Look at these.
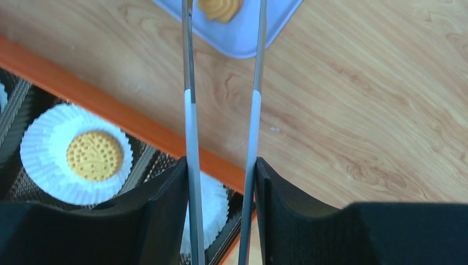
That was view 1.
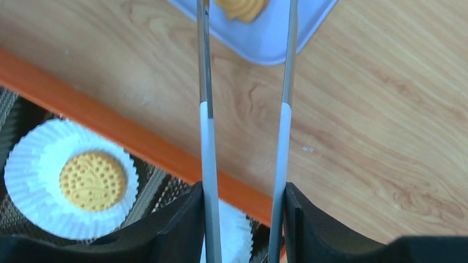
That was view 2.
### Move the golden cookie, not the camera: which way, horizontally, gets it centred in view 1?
right

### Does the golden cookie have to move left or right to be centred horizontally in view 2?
right

